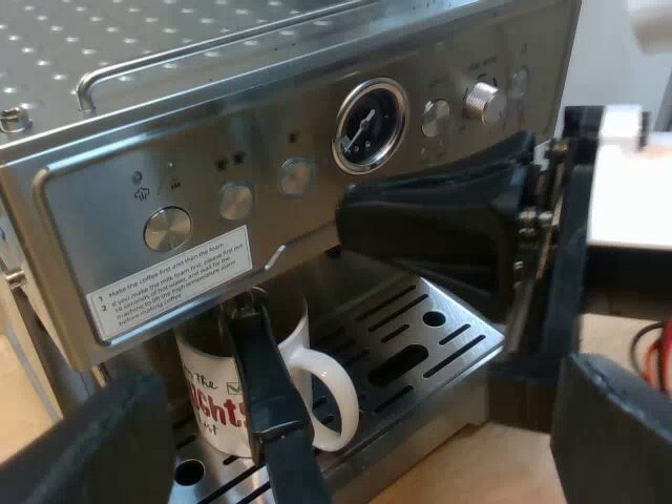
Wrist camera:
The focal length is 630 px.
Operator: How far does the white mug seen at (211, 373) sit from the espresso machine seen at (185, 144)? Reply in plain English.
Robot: As the crow flies, the espresso machine seen at (185, 144) to the white mug seen at (211, 373) is 6.8 inches.
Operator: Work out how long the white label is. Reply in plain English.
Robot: The overall length of the white label works out to 2.7 inches.
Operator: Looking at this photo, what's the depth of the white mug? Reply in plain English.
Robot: Looking through the camera, the white mug is about 14.4 inches away.
